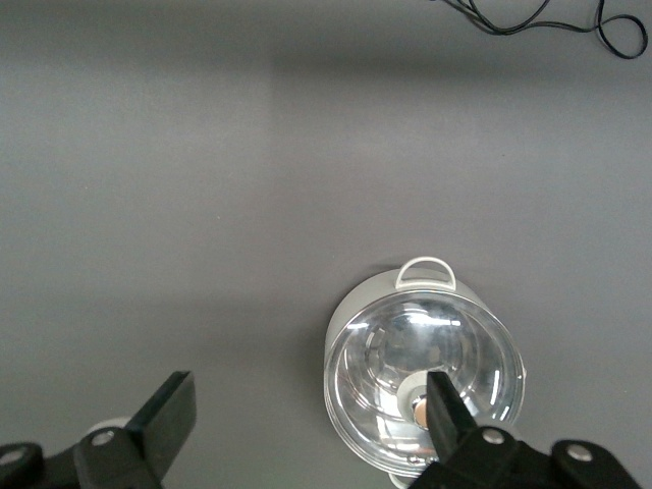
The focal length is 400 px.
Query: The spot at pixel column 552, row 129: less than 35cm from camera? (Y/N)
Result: N
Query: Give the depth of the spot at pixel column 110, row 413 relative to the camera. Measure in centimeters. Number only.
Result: 63.6
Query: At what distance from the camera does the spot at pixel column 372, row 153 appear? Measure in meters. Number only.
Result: 0.568
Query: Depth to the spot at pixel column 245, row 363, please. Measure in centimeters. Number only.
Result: 61.7
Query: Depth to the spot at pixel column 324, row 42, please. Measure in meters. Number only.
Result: 0.549
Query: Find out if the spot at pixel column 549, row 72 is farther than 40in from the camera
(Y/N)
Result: N
